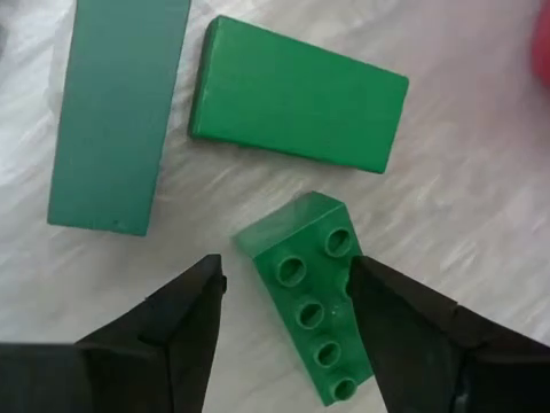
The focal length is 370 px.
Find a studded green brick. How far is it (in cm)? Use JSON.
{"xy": [313, 299], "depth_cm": 11.1}
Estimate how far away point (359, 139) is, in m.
0.109
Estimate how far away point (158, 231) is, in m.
0.113
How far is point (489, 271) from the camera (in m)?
0.165
